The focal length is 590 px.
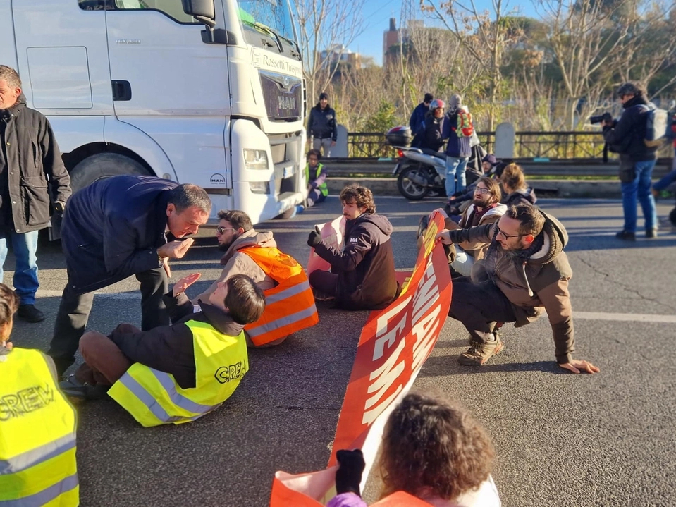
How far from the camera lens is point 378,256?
4.34 metres

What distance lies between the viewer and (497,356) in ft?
13.0

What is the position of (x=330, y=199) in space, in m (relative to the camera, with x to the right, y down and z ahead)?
(-0.13, -0.96, 10.51)

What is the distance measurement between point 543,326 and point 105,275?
3.15 metres

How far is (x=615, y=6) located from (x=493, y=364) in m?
15.2

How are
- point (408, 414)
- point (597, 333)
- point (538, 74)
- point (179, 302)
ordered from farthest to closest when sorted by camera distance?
1. point (538, 74)
2. point (597, 333)
3. point (179, 302)
4. point (408, 414)

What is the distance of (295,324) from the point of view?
3893 millimetres

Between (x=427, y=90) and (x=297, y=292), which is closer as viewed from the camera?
(x=297, y=292)

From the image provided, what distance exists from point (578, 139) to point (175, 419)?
1372 centimetres

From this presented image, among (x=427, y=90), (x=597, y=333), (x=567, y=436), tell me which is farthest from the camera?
(x=427, y=90)

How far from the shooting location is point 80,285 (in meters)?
3.25

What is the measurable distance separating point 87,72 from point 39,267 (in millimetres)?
1929

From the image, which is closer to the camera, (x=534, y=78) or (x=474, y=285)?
(x=474, y=285)

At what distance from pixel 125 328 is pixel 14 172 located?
1727 millimetres

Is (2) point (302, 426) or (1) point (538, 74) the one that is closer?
(2) point (302, 426)

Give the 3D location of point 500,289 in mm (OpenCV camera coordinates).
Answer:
(1018, 226, 3716)

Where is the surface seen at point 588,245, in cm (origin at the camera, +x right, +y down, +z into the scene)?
(302, -9, 712)

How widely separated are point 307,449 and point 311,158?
23.3 ft

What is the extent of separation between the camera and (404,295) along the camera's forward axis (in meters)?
3.20

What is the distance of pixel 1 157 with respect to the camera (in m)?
3.93

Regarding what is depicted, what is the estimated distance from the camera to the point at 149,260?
3.18m

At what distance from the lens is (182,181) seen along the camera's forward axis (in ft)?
18.7

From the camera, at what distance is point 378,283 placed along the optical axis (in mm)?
4426
